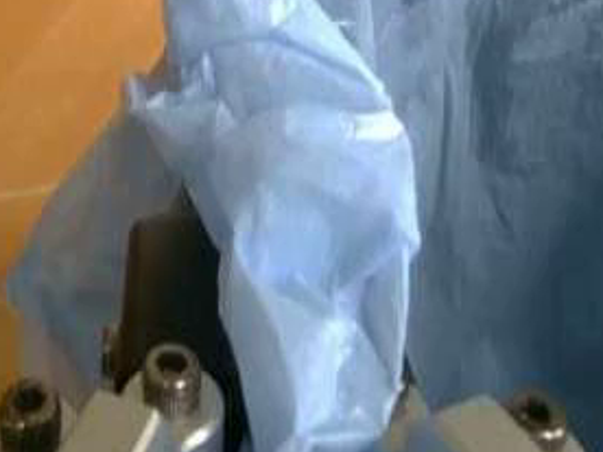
<question>Can you tell how far the surface at column 580, row 105 is from the camera?
(1) 20 cm (2) 41 cm (3) 28 cm</question>
<answer>1</answer>
<question>Can you see whether the surface at column 1, row 348 or the surface at column 422, row 31 is farther from the camera?
(1) the surface at column 422, row 31 (2) the surface at column 1, row 348</question>
<answer>2</answer>
<question>Does the surface at column 597, row 86 lie farther from the camera than the surface at column 403, row 3?
(1) No (2) Yes</question>
<answer>2</answer>
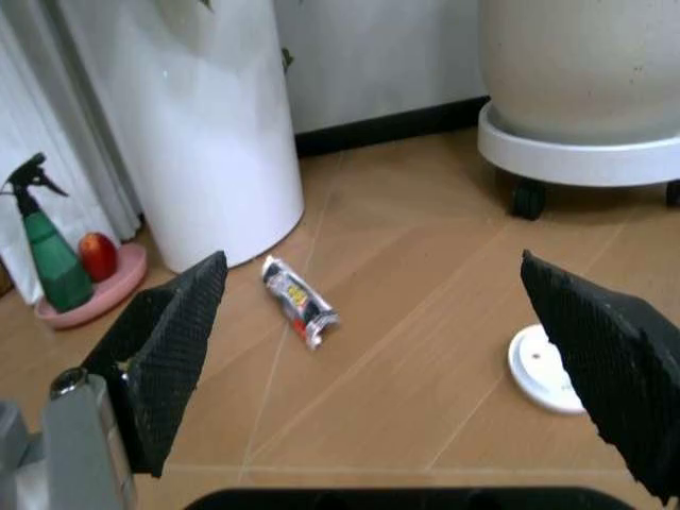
<question>Can you tell how far the surface at column 607, row 247 is from the camera?
(1) 51 cm (2) 105 cm (3) 12 cm (4) 25 cm</question>
<answer>1</answer>
<question>Can you see whether the surface at column 627, row 123 or the surface at column 61, row 52 is farther from the camera?
(1) the surface at column 627, row 123 (2) the surface at column 61, row 52</question>
<answer>2</answer>
<question>Does the surface at column 285, row 164 lie farther from the camera than the surface at column 298, row 139?
(1) No (2) Yes</question>
<answer>1</answer>
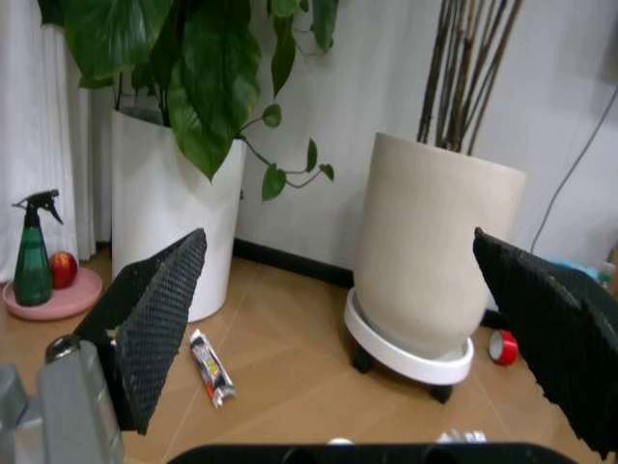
<question>Can you tell how far the surface at column 162, row 88 is from the camera?
(1) 79 cm (2) 44 cm</question>
<answer>1</answer>
<question>Can you see whether the surface at column 561, row 431 or the surface at column 580, row 38 is farther from the camera?
(1) the surface at column 580, row 38 (2) the surface at column 561, row 431</question>
<answer>1</answer>
<question>Does the surface at column 588, row 261 lie farther from the camera than the surface at column 491, row 433?
(1) Yes (2) No</question>
<answer>1</answer>
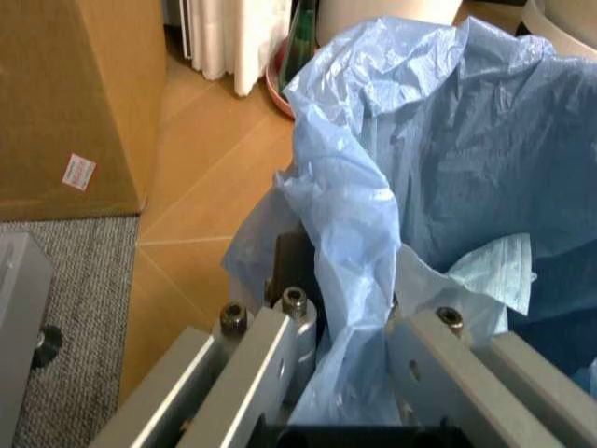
<question>Can you tell how far the surface at column 524, row 262 is from the camera?
(1) 18 cm (2) 56 cm (3) 32 cm (4) 10 cm</question>
<answer>1</answer>
<question>Can you see whether the surface at column 274, row 67 or the surface at column 432, row 261 is farther from the camera?
(1) the surface at column 432, row 261 (2) the surface at column 274, row 67</question>
<answer>2</answer>
<question>Does the surface at column 31, row 318 lie farther from the camera than the surface at column 129, row 171?
(1) Yes (2) No</question>
<answer>2</answer>
